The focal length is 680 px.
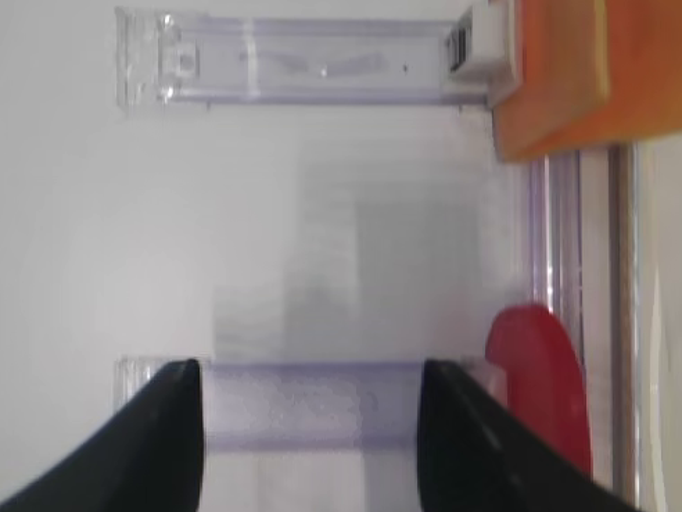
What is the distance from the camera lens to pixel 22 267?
0.270m

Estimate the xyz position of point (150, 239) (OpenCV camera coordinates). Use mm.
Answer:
(-78, -7, 275)

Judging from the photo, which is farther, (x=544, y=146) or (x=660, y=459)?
(x=660, y=459)

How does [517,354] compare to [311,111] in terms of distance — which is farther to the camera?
[311,111]

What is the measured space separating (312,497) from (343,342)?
6.4 cm

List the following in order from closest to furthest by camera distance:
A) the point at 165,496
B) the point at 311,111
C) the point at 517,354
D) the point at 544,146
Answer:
the point at 165,496
the point at 517,354
the point at 544,146
the point at 311,111

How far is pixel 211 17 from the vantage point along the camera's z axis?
10.96 inches

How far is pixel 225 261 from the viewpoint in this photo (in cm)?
27.8

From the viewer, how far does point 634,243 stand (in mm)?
289

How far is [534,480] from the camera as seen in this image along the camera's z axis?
8.1 centimetres

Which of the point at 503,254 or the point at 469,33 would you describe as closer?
the point at 469,33

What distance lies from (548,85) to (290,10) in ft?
0.375

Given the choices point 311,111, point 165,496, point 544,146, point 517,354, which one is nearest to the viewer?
point 165,496

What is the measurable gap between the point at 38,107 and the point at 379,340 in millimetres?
169

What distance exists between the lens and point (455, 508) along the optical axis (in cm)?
9.9

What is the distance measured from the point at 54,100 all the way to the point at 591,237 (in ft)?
0.752

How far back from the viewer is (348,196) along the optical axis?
0.927 ft

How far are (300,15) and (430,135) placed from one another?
0.074m

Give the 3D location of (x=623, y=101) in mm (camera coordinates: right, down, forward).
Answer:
(94, -52, 232)

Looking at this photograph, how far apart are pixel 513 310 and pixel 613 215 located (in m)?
0.080

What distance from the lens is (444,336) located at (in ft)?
0.934

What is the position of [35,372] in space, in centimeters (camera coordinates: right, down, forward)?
(-12.3, 4.7, 27.1)

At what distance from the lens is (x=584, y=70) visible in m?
0.206
